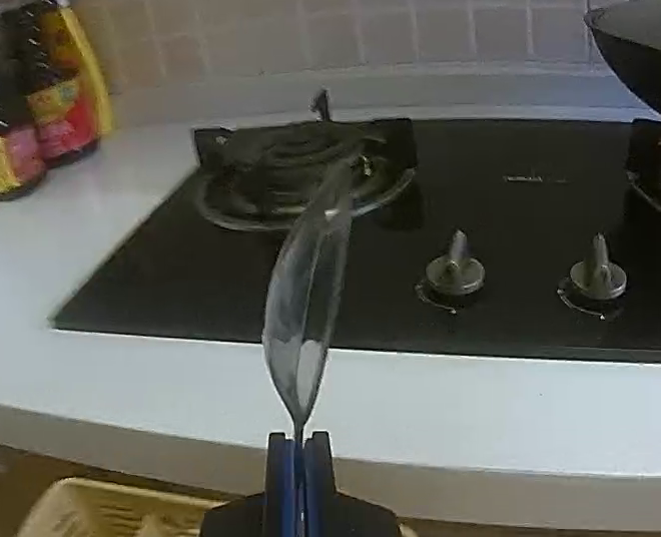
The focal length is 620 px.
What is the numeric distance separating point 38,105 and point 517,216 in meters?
0.624

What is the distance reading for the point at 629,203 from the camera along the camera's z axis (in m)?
0.499

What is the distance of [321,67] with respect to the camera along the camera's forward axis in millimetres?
826

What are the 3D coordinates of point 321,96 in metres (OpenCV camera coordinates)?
(-0.008, -0.193, 0.673)

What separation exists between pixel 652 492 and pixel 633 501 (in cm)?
1.2

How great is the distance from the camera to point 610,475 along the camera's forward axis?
0.921ft

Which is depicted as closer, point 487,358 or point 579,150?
point 487,358

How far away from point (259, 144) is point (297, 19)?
28.1 centimetres

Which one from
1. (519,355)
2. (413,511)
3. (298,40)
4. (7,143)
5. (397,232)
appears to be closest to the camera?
(413,511)

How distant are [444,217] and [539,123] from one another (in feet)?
0.839

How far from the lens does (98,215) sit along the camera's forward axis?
645 mm

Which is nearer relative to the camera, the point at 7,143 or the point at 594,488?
the point at 594,488

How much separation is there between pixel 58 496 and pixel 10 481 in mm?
273

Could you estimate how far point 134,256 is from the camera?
53.6 cm

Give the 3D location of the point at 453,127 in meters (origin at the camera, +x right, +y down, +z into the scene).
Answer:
(0.144, -0.165, 0.699)

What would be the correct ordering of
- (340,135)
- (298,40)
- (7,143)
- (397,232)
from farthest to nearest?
(298,40) → (7,143) → (340,135) → (397,232)

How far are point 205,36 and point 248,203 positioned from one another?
0.392 m

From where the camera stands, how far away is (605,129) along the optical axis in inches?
25.54

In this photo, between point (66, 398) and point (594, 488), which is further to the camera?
point (66, 398)

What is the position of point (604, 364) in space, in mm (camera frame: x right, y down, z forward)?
(169, 56, 349)

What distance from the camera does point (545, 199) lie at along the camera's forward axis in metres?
0.520

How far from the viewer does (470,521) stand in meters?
0.324

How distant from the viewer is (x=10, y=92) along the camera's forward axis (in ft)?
2.328
